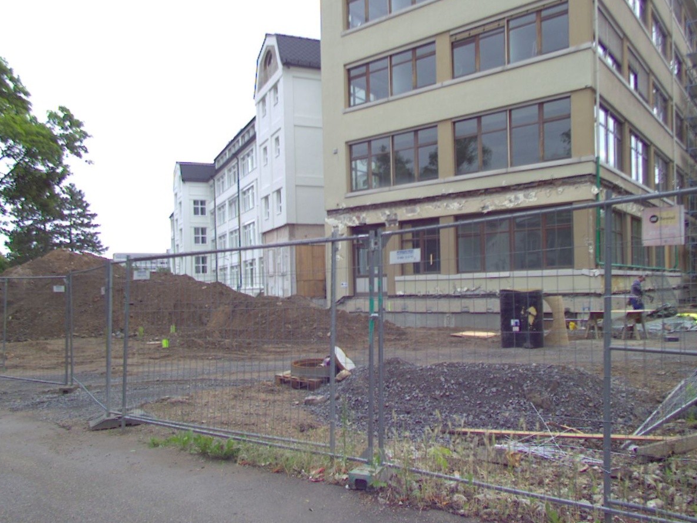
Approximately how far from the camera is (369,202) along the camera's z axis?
2902 cm

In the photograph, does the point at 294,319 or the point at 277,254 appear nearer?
the point at 294,319

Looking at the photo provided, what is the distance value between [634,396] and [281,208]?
36.8 meters

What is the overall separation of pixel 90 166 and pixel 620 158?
23.3m

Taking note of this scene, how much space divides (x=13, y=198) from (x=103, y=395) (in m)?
13.2

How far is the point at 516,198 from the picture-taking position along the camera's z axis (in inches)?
970

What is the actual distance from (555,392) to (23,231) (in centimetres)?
8188

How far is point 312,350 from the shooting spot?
1577 centimetres

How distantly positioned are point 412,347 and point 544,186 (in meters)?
11.5

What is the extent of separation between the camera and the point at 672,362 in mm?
11370

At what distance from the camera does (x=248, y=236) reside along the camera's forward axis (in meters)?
65.7

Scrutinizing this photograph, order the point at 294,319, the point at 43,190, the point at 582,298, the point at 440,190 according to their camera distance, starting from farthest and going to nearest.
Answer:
the point at 440,190, the point at 582,298, the point at 43,190, the point at 294,319

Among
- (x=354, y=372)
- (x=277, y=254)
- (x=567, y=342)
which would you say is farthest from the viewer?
(x=277, y=254)

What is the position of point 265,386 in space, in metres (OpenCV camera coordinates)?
(-1.27, 1.87, 8.82)

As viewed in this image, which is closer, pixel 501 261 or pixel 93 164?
pixel 93 164

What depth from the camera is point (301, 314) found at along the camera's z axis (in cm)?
1869

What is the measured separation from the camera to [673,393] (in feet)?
26.5

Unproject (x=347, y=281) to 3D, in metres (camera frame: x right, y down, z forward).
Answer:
(-0.03, 1.00, 29.84)

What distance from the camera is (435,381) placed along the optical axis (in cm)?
740

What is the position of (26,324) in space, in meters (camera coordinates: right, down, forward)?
(-11.88, 2.23, 21.08)

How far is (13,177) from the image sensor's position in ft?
64.5

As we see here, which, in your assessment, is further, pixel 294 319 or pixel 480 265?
pixel 480 265

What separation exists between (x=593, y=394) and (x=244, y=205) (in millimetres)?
62503
